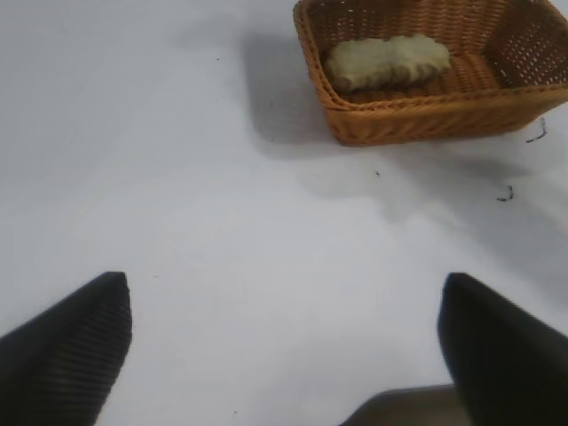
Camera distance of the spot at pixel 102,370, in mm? 108 millimeters.
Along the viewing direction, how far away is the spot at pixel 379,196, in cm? 40.7 centimeters.
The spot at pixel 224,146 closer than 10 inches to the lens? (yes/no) No.
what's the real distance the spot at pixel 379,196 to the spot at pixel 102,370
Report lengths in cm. 32.7 centimeters.
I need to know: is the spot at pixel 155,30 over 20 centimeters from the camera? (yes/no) Yes.
